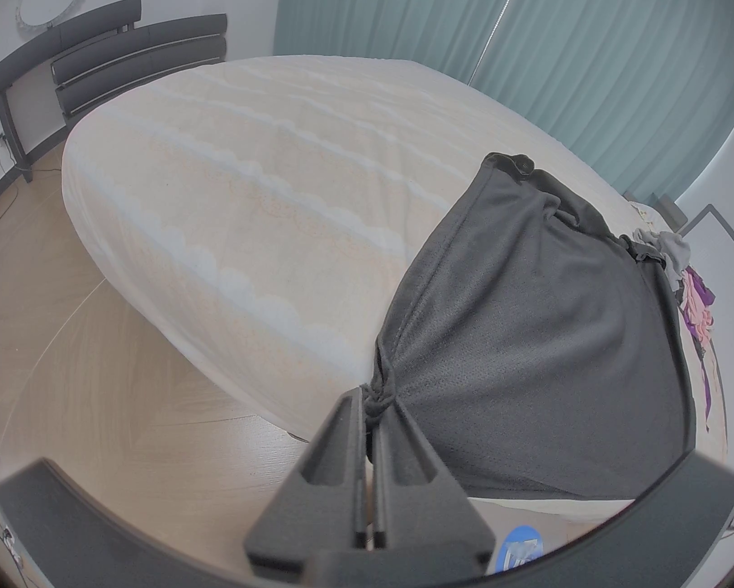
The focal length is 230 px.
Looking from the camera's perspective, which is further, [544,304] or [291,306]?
[544,304]

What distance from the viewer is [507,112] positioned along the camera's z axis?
0.703m

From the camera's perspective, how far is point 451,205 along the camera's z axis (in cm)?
18.7

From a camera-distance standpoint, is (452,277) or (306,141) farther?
(306,141)

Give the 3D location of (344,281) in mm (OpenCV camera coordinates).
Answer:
(-12, -7, 127)

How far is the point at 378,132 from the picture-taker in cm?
22.6

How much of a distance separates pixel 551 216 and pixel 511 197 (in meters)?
0.088

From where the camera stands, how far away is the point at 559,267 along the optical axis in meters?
0.179

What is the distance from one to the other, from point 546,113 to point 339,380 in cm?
179.4

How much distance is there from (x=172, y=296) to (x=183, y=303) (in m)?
0.012

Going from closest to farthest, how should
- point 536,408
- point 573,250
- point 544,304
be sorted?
point 536,408 → point 544,304 → point 573,250

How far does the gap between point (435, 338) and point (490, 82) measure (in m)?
1.723

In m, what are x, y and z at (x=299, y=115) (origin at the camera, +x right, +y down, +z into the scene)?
(-0.074, -0.191, 0.206)

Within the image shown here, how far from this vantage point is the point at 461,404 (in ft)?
0.331

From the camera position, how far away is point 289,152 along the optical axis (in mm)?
169

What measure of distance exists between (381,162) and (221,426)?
1.726 ft

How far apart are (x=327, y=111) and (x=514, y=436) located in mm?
339

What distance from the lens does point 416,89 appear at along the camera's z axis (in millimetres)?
402

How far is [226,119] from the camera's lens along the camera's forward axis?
176 millimetres

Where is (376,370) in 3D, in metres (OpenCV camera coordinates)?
(0.004, 0.034, 0.104)

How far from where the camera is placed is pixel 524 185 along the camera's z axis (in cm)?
24.2

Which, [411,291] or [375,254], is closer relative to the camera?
[411,291]

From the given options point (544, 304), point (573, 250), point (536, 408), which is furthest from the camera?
point (573, 250)
